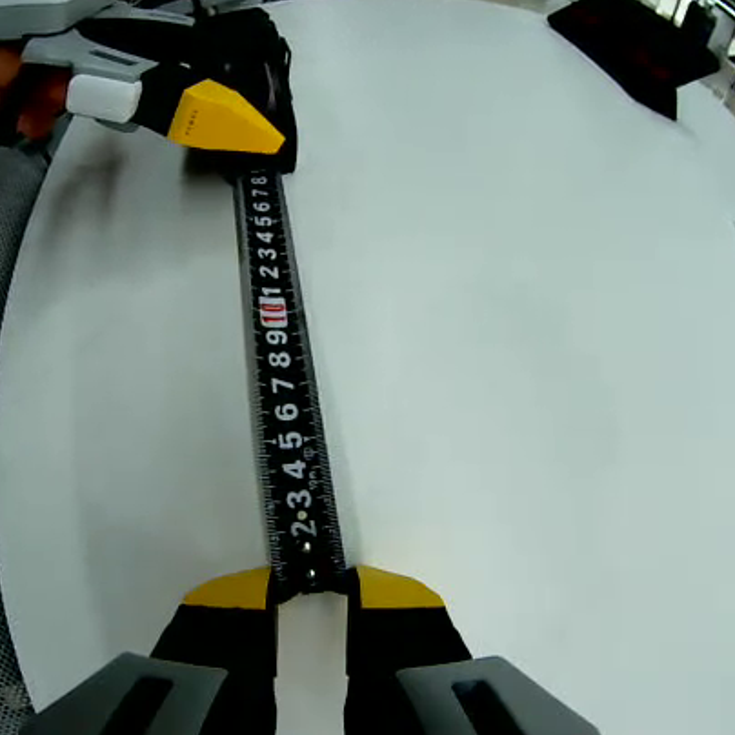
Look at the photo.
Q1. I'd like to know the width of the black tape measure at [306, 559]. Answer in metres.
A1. 0.021 metres.

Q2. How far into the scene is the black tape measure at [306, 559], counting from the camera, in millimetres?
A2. 105 millimetres.

